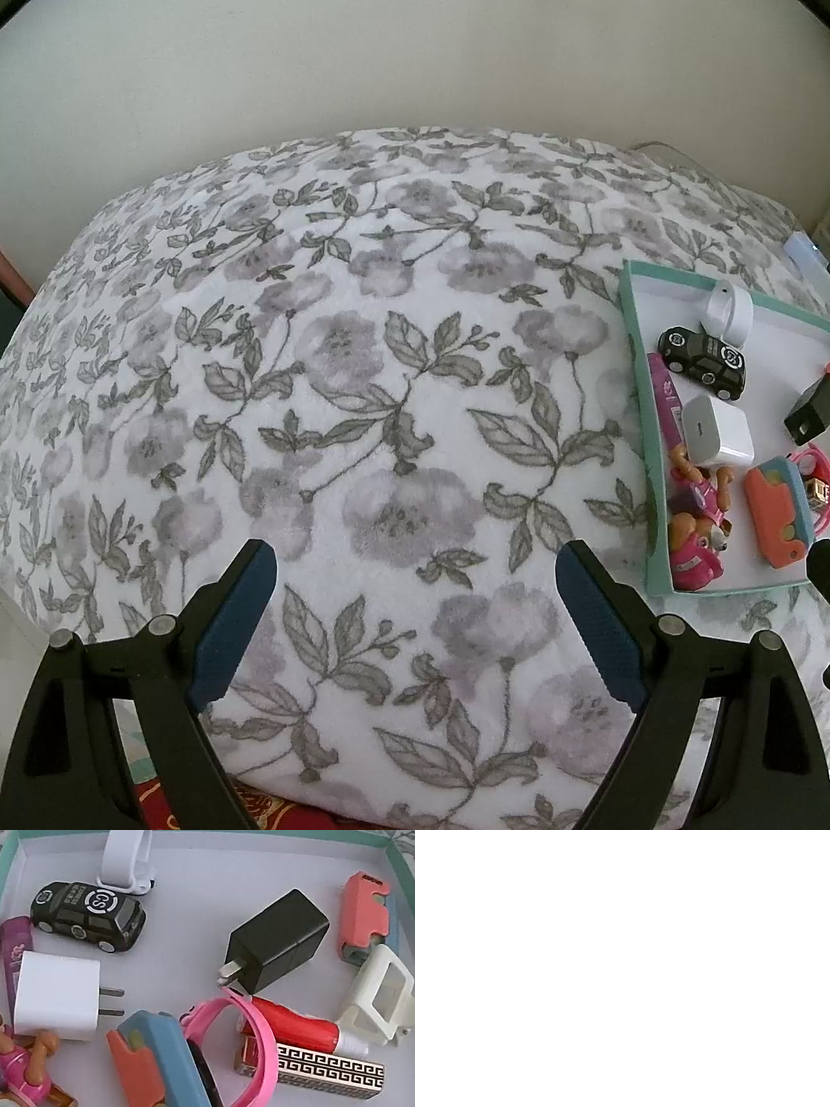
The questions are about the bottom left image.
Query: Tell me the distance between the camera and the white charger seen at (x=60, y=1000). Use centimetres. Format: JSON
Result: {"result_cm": 19.2}
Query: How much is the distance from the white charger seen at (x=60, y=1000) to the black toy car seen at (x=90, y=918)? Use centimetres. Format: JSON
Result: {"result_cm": 5.7}
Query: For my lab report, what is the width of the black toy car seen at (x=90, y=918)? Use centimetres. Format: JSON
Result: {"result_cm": 3.4}
